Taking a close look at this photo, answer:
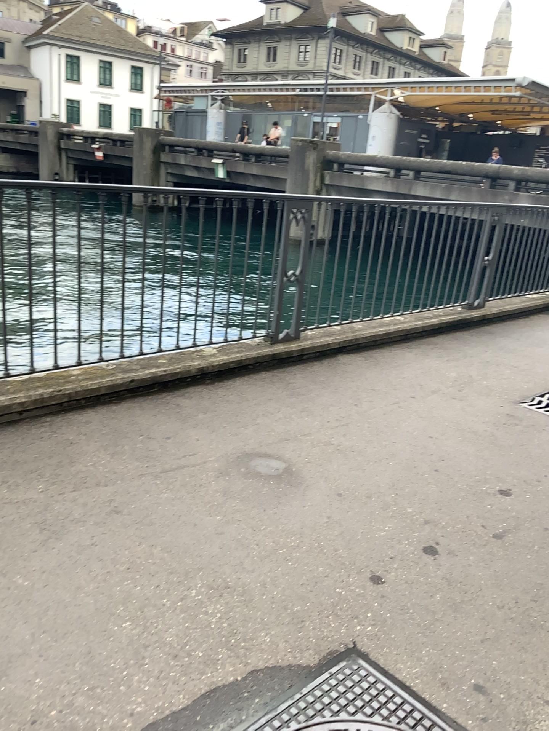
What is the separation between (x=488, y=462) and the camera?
3076 millimetres

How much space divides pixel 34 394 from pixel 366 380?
2069 millimetres

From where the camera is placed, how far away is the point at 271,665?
5.60 feet

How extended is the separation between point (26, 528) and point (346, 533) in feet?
3.89

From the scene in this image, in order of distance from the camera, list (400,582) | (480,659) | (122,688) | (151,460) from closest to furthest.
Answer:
(122,688) → (480,659) → (400,582) → (151,460)

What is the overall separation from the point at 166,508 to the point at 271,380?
5.32 feet

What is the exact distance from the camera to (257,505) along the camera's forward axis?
250 centimetres

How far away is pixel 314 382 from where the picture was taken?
12.9ft

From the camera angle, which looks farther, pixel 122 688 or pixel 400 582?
pixel 400 582

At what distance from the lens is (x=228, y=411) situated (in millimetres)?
3365

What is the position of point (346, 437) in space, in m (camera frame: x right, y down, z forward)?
(0.38, 0.42, 3.21)

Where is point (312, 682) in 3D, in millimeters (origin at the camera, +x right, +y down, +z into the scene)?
(104, 889, 1666)

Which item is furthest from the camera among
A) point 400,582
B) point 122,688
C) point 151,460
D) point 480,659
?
point 151,460

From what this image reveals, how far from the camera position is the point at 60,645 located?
171 cm

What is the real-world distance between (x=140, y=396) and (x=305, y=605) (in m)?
1.80

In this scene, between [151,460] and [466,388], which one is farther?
[466,388]

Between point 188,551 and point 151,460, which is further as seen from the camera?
point 151,460

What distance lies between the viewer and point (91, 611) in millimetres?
1838

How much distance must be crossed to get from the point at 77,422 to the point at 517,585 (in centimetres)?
210

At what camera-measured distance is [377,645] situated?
1.82 meters

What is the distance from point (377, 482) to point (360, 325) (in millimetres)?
2211

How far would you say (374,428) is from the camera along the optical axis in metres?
3.36

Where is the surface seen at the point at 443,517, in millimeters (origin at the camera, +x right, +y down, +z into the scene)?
(708, 665, 2543)
